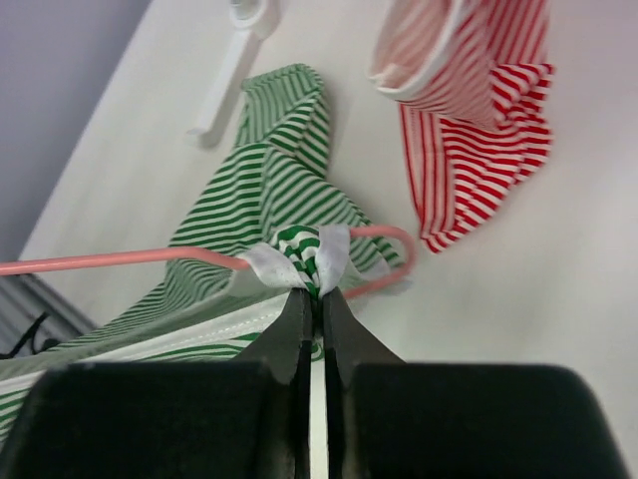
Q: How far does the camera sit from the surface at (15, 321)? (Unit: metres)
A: 0.560 m
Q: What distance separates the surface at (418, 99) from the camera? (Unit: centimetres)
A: 18.1 cm
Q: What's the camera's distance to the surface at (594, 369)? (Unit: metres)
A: 0.269 m
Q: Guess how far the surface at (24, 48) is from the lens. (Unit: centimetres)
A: 54.8 cm
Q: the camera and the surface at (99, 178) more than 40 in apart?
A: no
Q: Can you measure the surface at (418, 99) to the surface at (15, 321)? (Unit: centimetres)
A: 64.6 cm
